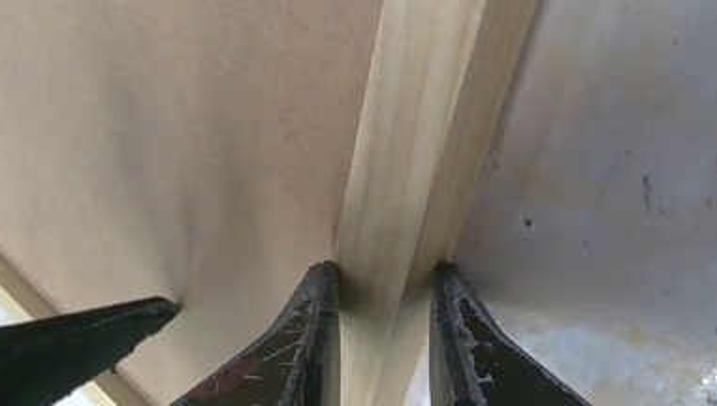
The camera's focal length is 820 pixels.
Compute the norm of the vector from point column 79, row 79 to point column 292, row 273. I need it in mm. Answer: Best guess: 73 mm.
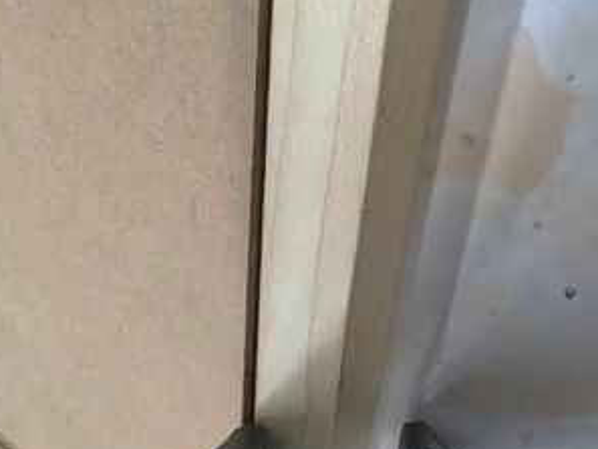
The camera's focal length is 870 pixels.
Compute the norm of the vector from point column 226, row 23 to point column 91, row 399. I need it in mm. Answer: Best guess: 115 mm.
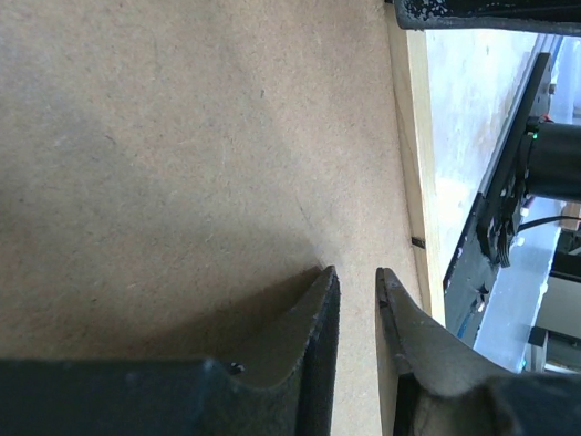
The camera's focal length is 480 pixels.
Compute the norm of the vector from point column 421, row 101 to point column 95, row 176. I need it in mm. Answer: Best guess: 131 mm.
